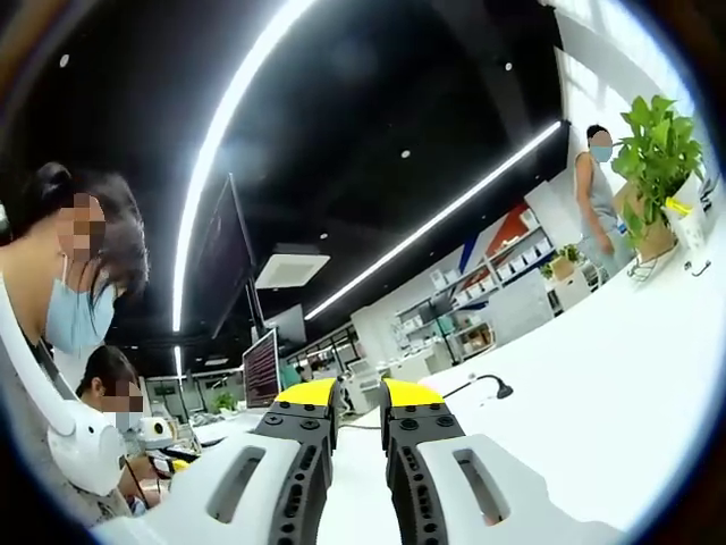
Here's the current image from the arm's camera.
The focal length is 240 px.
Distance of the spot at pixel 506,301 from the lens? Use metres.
1.323 m
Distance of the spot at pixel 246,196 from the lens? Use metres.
2.133 m
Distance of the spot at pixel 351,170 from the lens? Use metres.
2.364 m
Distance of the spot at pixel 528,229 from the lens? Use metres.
4.000 m
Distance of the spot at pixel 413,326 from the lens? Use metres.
5.129 m
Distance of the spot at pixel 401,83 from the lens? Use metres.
1.601 m
